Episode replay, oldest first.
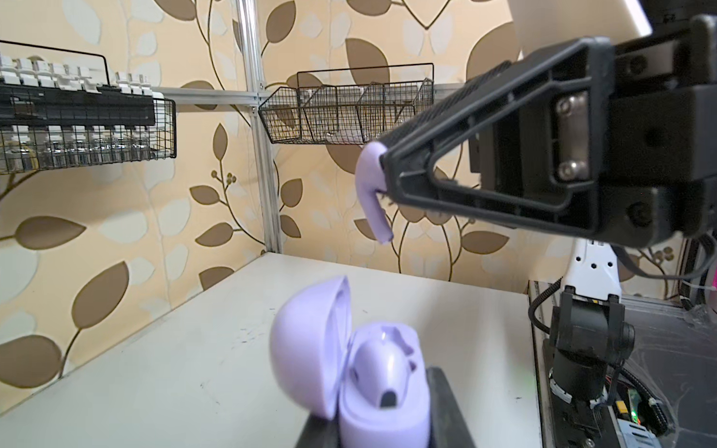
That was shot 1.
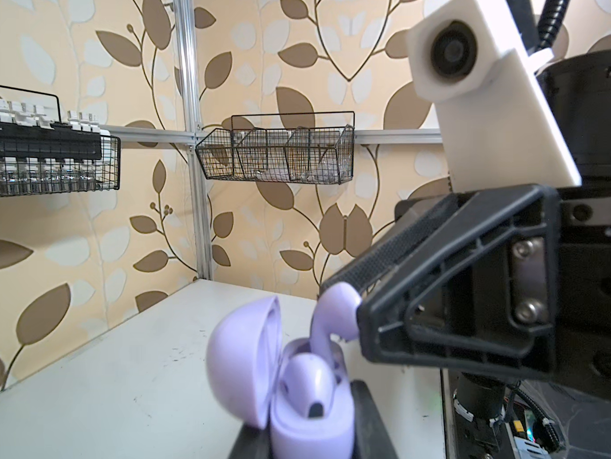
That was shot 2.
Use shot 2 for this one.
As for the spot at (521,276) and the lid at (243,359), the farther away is the spot at (521,276).
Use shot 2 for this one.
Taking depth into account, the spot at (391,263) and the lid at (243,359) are 57 millimetres apart.
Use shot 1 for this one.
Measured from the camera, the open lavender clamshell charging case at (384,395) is 69 millimetres away.
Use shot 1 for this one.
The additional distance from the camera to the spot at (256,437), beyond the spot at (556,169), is 328 millimetres.
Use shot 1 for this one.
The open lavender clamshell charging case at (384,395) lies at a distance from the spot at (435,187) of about 59 millimetres.
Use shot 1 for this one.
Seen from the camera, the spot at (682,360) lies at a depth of 476 millimetres.
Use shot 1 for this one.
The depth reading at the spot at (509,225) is 110 millimetres.
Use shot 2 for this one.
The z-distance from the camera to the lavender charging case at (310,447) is 65 millimetres.
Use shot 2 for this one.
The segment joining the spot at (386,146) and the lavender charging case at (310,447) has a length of 728 millimetres.
